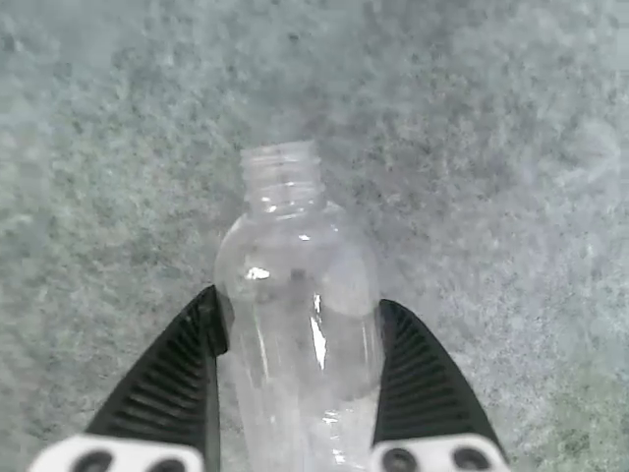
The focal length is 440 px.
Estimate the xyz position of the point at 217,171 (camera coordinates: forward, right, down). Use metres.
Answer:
(0.142, -0.034, -0.021)

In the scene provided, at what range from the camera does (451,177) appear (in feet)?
0.52

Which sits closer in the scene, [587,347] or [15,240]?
[15,240]

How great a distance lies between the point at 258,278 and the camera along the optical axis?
0.448ft

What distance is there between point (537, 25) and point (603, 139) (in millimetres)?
50

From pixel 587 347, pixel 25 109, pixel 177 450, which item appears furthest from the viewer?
pixel 587 347

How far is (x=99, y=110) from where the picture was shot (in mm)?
131

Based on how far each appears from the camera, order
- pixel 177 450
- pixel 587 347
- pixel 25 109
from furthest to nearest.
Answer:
pixel 587 347 > pixel 25 109 > pixel 177 450

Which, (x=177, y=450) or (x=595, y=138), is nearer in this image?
(x=177, y=450)

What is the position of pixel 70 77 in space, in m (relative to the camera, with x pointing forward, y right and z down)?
(0.128, -0.073, -0.046)

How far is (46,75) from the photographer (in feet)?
0.42

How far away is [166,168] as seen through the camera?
0.454 feet

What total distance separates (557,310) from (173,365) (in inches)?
5.94

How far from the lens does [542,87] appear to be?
0.515 feet

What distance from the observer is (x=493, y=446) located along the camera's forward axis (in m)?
0.08

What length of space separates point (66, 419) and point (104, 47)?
120mm

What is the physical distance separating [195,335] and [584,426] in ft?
0.59

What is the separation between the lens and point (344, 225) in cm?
15.1

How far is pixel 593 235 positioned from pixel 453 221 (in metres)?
0.06

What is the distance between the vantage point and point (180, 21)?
0.13m

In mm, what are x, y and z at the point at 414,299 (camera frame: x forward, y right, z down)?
(166, 34, 24)

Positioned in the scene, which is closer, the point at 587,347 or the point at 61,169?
the point at 61,169

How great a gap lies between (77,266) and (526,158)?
0.16m
